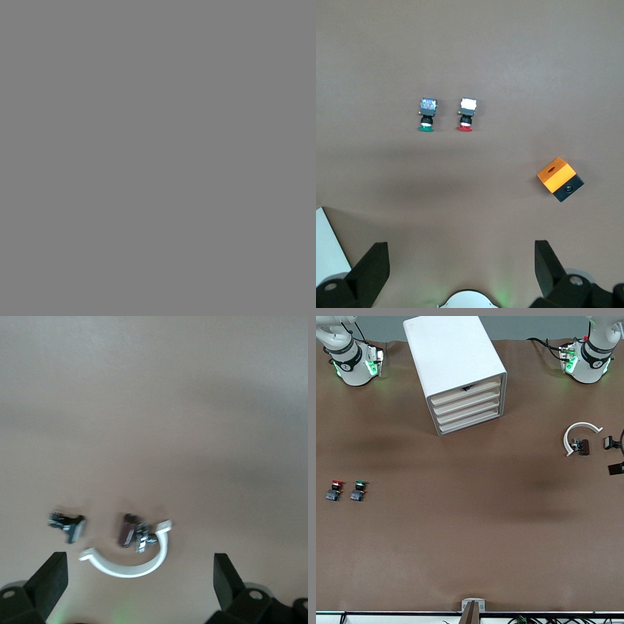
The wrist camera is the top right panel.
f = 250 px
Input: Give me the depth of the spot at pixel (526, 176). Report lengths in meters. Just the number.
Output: 0.64
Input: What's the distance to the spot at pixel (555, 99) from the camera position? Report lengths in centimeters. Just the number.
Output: 60
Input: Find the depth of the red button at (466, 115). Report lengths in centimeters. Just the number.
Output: 61
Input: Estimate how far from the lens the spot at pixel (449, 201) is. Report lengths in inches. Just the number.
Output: 26
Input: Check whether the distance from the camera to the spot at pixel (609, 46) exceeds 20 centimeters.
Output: yes
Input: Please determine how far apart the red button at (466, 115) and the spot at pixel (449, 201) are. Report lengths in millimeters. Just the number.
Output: 234
